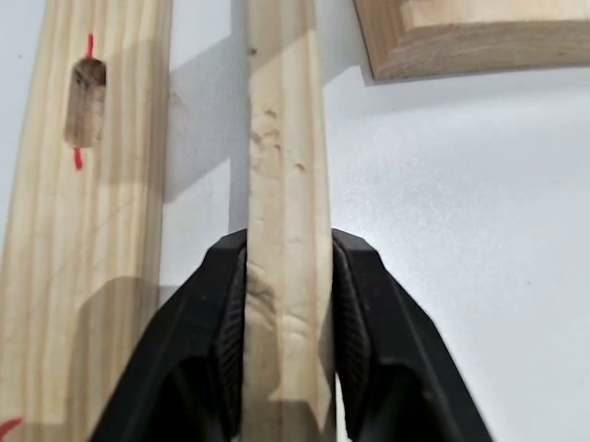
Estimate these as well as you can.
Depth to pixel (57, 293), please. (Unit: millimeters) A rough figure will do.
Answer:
Roughly 90 millimetres from the viewpoint.
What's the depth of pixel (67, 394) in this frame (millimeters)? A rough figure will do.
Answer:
Close to 85 millimetres.
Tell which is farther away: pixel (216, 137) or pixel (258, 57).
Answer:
That's pixel (216, 137).
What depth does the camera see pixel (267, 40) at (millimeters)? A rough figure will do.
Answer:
The camera is 94 millimetres from pixel (267, 40).
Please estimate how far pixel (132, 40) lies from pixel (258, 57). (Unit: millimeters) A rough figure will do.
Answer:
About 57 millimetres.
